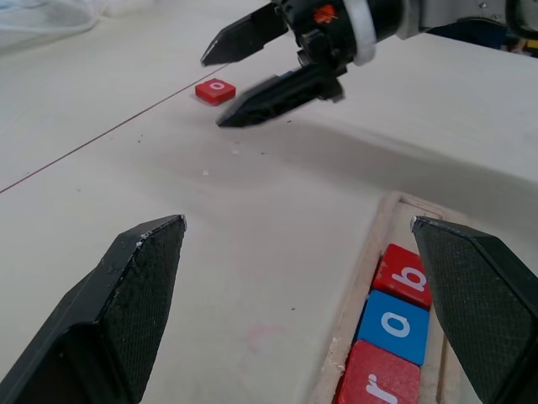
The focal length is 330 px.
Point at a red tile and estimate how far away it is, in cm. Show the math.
Pixel: (216, 89)
Opposite edges: (194, 92), (235, 92)
Span in pixels = 235 - 194 = 41 px
Actual span ~ 4.0 cm
Depth = focal length * actual span / span in pixels = 330 * 4.0 / 41 = 32.2 cm
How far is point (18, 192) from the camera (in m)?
0.218
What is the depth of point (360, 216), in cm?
23.0
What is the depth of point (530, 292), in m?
0.062
